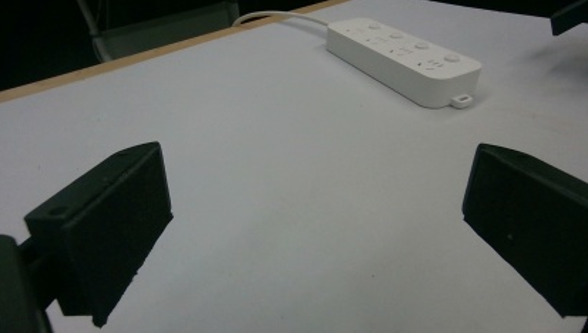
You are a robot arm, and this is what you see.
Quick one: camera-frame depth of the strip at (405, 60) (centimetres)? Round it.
Maybe 32 cm.
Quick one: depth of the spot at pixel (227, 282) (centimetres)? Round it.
Maybe 17 cm.
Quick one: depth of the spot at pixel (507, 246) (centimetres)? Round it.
Maybe 8 cm.
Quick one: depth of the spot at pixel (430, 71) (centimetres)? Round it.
Maybe 30 cm.
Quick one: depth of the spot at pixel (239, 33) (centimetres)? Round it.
Maybe 51 cm.
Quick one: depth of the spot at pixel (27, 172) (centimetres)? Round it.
Maybe 26 cm.
